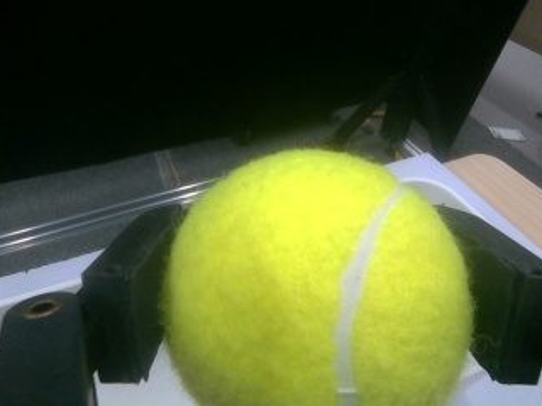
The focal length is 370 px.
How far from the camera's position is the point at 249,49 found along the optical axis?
1.050 metres

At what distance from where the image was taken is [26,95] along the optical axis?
3.001 ft

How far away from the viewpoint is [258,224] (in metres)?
0.066

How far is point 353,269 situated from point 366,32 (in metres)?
1.245

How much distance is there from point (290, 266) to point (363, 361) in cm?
2.0

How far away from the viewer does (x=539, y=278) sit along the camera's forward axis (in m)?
0.066

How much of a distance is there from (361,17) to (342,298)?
3.965ft

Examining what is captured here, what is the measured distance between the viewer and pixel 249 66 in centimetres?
109.6

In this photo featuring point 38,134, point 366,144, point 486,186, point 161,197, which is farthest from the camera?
point 366,144

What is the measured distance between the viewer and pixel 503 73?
6.758 ft

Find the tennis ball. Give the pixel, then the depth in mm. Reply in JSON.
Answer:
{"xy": [319, 279], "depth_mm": 62}

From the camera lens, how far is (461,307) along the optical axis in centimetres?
7.1

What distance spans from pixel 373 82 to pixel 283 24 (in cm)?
46.1

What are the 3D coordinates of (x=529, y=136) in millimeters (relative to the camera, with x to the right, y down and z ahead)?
(1146, -297, 1618)

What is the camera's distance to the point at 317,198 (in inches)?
2.69

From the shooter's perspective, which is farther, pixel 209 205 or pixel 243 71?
pixel 243 71

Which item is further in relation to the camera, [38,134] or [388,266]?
[38,134]

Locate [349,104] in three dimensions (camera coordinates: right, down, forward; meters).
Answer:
(0.297, -0.373, 1.385)
